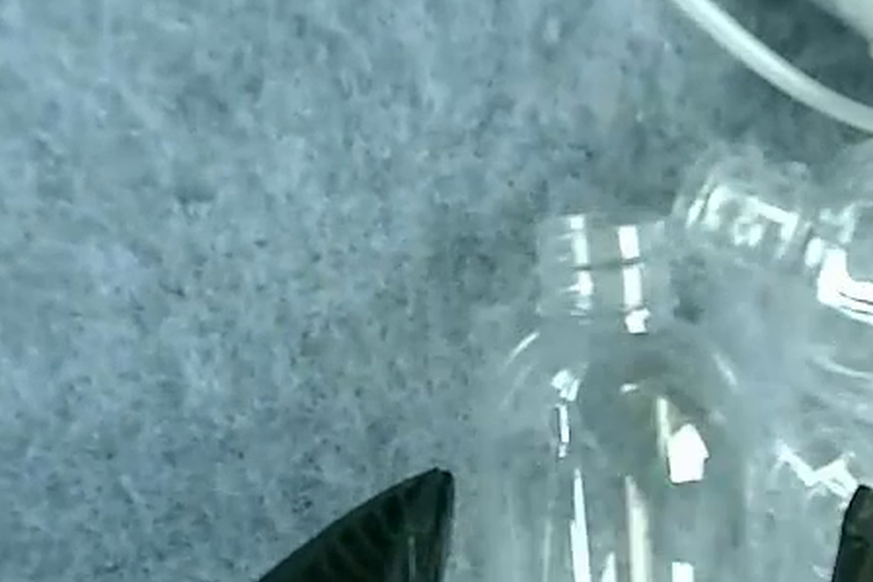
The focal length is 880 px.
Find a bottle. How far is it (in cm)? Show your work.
Position in the image: (614, 425)
Endpoints: (491, 511), (742, 505)
Size in pixels = sqrt((742 - 491)**2 + (511 - 505)**2) = 251 px
Physical size ~ 4.3 cm
Distance from the camera = focal length * physical size / size in pixels = 880 * 4.3 / 251 = 15.1 cm
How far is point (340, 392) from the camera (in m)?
0.141
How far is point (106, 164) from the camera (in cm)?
12.9
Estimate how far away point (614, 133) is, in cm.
13.4
